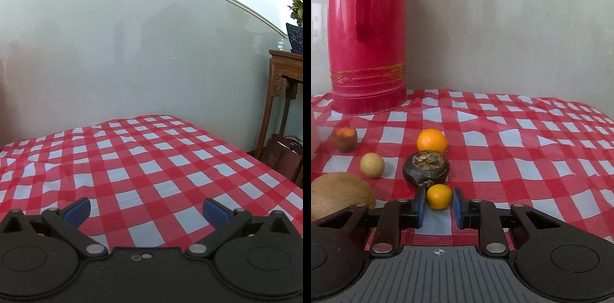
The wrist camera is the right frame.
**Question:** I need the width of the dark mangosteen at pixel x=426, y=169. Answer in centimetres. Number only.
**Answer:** 4.3

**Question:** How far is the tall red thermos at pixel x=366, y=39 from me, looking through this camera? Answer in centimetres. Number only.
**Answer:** 24.1

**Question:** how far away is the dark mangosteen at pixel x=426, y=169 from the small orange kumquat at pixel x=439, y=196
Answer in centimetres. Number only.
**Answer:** 3.0

